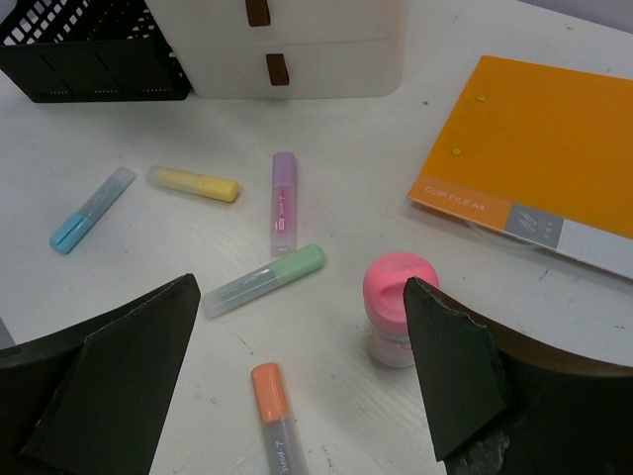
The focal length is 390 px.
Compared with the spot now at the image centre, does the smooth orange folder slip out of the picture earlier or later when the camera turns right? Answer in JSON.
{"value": "later"}
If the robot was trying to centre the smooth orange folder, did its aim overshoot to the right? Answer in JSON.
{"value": "no"}
